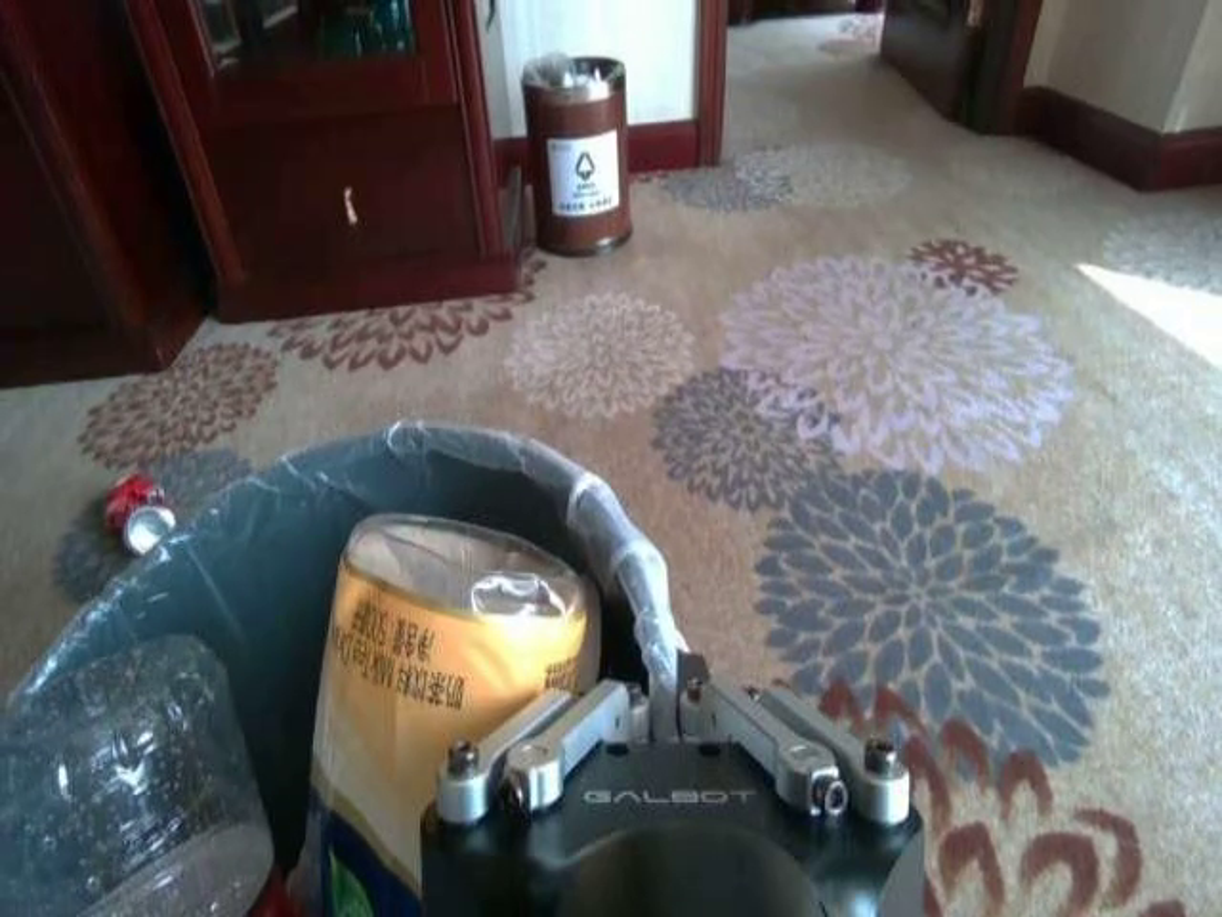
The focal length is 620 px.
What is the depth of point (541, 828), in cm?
10.9
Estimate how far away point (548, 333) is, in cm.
114.3
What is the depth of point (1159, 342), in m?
1.018
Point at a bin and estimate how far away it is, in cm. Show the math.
Pixel: (575, 123)
Edge pixels: (532, 157), (627, 154)
Size in the image = √((627 − 532)² + (157 − 154)²) = 95 px
Physical size ≈ 19.7 cm
Depth = focal length × physical size ÷ size in the image = 620 × 19.7 ÷ 95 = 128.6 cm
